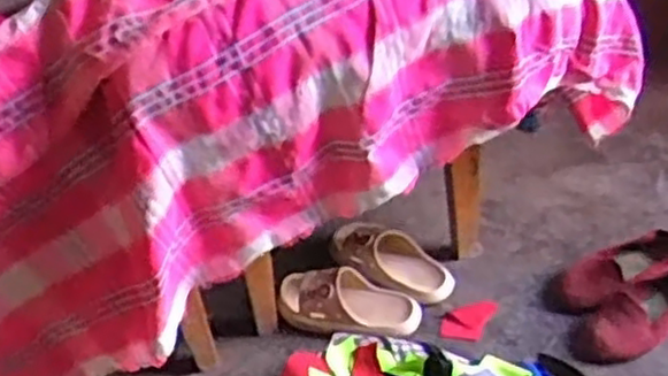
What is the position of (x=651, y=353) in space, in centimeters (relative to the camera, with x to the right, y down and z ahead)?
(44.2, 23.1, 118.5)

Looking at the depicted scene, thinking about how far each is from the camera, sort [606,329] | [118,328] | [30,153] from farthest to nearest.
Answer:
[606,329]
[118,328]
[30,153]

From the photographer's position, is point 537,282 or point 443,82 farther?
point 537,282

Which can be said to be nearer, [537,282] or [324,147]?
[324,147]

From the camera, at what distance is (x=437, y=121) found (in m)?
0.994

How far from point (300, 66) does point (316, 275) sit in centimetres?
45.8

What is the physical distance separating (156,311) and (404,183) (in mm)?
330

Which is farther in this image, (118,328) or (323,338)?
(323,338)

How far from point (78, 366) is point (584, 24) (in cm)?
76.0

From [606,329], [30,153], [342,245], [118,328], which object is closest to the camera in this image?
[30,153]

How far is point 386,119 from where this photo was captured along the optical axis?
0.967 metres

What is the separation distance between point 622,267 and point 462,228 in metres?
0.255

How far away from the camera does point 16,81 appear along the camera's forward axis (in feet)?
2.921

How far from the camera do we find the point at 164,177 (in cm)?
92.4

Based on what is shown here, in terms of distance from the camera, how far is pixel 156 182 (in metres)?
0.924

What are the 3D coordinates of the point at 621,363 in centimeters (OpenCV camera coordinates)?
(40.0, 24.5, 118.4)

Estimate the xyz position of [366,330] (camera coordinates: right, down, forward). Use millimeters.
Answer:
(47, 209, 1251)

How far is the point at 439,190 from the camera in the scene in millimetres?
1465

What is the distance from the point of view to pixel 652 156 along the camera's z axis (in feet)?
4.904

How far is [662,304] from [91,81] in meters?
0.849

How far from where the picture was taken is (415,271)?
51.99 inches

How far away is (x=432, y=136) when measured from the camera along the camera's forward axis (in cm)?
100.6

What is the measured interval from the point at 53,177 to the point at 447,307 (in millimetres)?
620
